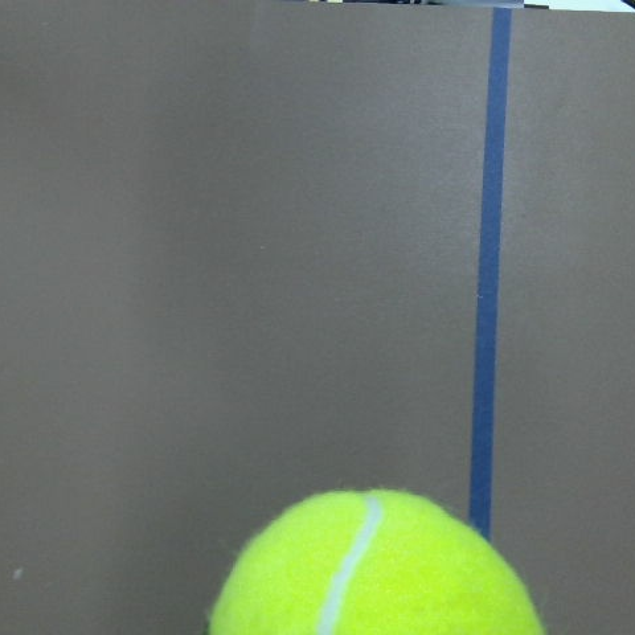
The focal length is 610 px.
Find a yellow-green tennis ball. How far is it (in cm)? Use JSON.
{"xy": [353, 562], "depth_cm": 10.9}
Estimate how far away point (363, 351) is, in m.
0.331
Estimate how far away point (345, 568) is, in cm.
10.8
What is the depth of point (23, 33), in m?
0.393
